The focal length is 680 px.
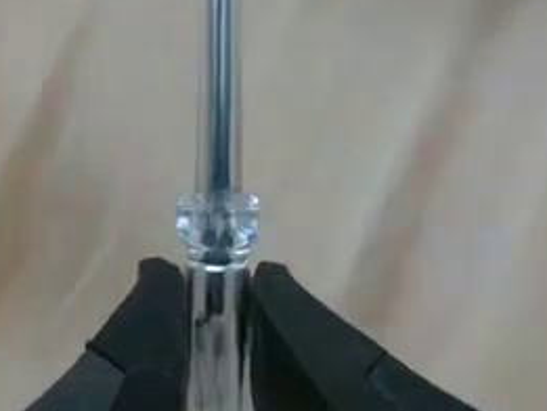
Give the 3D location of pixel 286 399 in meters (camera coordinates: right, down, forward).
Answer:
(0.001, 0.021, 0.075)

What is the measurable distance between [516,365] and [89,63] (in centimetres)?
13.8

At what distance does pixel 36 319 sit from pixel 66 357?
0.035ft

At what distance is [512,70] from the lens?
18.6cm

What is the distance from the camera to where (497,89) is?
184mm

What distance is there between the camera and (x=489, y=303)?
19.0 cm

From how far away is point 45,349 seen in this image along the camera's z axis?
0.138 meters

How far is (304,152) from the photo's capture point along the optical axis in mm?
161

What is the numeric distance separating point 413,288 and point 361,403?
0.116 metres

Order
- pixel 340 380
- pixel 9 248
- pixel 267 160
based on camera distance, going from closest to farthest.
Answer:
pixel 340 380
pixel 9 248
pixel 267 160

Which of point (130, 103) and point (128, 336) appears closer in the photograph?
point (128, 336)

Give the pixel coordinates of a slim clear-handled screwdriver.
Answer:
(214, 63)

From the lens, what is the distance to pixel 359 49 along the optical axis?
165 mm

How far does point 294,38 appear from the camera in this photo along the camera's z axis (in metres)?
0.157

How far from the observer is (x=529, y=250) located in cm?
19.4

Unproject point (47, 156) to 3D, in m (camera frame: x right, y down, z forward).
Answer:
(-0.047, -0.010, 0.134)

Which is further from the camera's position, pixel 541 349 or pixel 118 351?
pixel 541 349

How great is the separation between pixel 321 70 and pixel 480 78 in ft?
0.149
